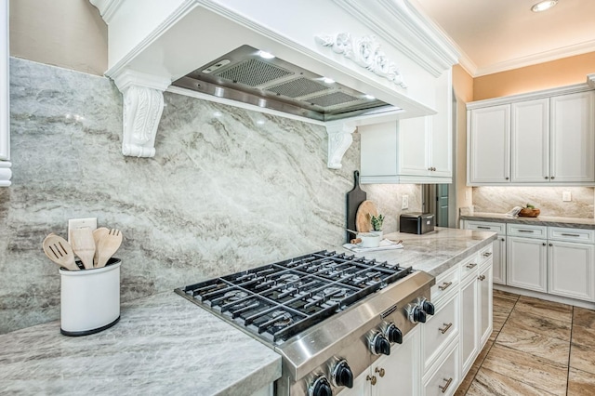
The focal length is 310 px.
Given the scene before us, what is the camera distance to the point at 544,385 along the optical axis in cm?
203

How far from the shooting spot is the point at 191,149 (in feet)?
4.20

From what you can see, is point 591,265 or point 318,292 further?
point 591,265

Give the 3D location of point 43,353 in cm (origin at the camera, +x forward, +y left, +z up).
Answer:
(78, 63, -38)

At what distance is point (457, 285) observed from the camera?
183 cm

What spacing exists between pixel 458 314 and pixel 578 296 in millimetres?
2426

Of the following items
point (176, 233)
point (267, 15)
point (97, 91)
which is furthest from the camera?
point (176, 233)

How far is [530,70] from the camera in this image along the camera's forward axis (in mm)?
3906

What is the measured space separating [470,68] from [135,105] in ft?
14.5

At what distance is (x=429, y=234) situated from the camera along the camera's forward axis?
2.52 m

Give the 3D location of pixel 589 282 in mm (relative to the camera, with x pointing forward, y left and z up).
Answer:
(3191, -2965, -853)

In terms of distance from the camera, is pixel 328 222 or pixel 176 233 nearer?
pixel 176 233

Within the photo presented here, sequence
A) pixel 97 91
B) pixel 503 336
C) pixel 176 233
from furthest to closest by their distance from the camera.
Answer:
1. pixel 503 336
2. pixel 176 233
3. pixel 97 91

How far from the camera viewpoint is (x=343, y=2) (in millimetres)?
1085

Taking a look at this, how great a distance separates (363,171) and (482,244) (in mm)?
972

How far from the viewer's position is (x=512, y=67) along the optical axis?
401 cm

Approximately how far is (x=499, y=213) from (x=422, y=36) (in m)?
3.51

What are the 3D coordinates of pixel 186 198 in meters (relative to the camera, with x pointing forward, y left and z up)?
(1.27, 0.45, 0.00)

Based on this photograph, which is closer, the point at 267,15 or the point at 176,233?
the point at 267,15

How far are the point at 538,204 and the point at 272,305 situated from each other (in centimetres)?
416

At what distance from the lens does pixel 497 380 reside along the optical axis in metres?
2.08

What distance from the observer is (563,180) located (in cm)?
347

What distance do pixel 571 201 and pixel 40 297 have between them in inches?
188
